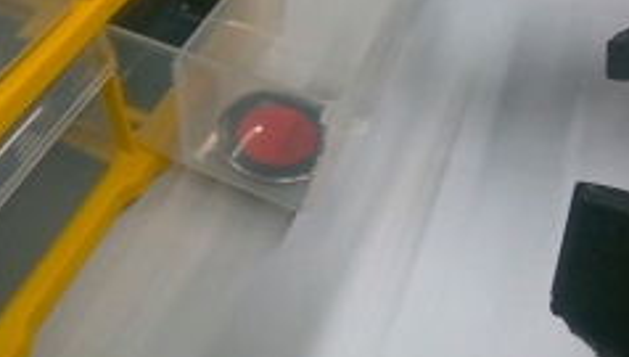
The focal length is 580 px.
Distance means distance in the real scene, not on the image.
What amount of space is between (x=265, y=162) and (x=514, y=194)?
5.70 inches

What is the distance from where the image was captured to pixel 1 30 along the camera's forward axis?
17.8 centimetres

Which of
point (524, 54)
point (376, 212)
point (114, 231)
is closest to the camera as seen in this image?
point (114, 231)

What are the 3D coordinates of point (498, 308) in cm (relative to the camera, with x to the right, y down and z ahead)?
(8.4, 6.1, 28.7)

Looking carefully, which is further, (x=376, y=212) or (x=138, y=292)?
(x=376, y=212)

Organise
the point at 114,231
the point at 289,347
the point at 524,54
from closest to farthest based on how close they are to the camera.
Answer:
1. the point at 289,347
2. the point at 114,231
3. the point at 524,54

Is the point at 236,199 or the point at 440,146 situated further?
the point at 440,146

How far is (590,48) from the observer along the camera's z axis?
1.317 ft

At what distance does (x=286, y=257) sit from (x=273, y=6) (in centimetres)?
14.0

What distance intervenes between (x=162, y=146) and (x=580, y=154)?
0.762ft

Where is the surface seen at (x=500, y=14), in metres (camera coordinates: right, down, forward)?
(0.126, -0.113, 0.417)

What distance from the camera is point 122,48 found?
0.23 metres

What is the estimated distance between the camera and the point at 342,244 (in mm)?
299

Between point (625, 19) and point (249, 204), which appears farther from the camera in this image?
point (625, 19)

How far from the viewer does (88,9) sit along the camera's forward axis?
8.50 inches

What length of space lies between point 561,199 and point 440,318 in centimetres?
10.1

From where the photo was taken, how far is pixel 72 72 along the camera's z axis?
213mm

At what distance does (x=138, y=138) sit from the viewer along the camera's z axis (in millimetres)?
284

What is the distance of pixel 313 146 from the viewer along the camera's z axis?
237 mm

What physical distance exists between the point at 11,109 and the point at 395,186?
20.4 centimetres

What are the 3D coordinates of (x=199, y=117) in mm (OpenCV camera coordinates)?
(-52, -27, 252)

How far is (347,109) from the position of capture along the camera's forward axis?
21.5 cm

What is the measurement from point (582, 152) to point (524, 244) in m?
0.08
